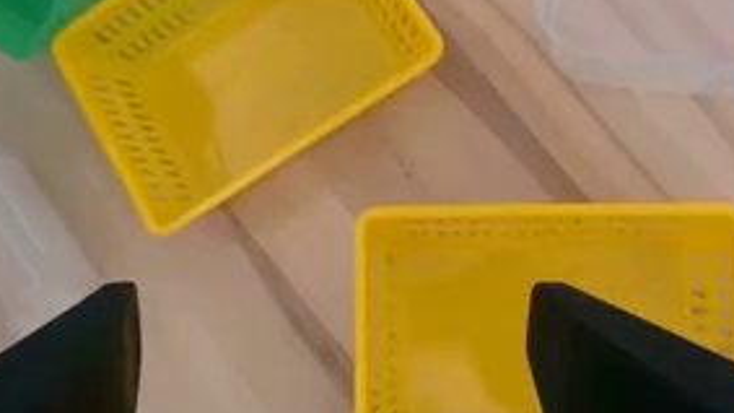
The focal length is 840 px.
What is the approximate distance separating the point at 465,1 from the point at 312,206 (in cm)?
12.6

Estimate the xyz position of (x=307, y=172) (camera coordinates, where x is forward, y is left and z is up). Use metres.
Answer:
(0.421, 0.031, 0.017)

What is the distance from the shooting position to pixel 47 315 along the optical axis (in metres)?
0.435

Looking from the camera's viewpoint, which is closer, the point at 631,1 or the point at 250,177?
the point at 250,177

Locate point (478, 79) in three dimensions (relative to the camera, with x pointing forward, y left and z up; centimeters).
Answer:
(41.3, -5.2, 6.2)

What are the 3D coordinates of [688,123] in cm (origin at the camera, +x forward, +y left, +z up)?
(39.8, -14.4, 3.8)

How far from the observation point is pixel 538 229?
0.372 m

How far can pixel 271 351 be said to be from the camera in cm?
41.6

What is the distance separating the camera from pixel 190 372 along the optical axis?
42.1 cm

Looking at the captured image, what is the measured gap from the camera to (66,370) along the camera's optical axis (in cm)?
7.6

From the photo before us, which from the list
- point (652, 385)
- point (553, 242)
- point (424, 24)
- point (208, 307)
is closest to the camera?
point (652, 385)

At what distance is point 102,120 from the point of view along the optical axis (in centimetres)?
38.0

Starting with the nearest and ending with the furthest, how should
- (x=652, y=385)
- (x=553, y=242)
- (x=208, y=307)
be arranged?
(x=652, y=385) → (x=553, y=242) → (x=208, y=307)

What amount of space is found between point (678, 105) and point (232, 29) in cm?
21.8

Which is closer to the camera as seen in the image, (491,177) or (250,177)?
(250,177)

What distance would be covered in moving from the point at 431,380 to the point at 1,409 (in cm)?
34.5

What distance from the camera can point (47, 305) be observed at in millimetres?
435

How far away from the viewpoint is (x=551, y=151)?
0.405 meters

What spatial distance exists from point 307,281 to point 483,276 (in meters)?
0.085

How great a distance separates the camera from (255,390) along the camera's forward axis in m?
0.416

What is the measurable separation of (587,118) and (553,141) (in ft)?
0.061

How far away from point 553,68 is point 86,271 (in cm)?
25.7

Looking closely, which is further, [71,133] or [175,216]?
[71,133]
